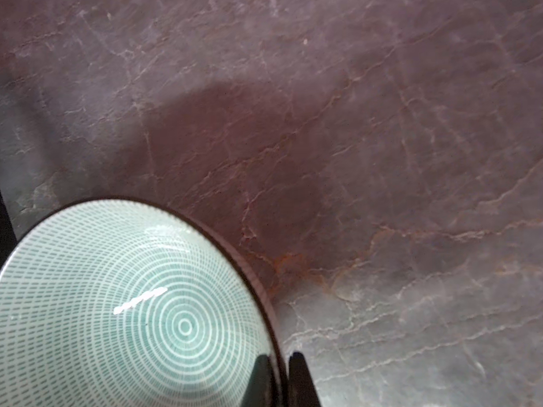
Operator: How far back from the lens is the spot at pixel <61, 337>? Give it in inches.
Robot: Approximately 4.9in.
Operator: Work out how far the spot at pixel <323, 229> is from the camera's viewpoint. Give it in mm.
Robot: Roughly 142mm from the viewpoint.
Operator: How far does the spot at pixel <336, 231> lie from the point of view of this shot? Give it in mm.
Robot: About 141mm.
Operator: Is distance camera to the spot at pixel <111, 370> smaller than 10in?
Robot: Yes
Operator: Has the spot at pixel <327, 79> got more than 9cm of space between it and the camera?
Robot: Yes
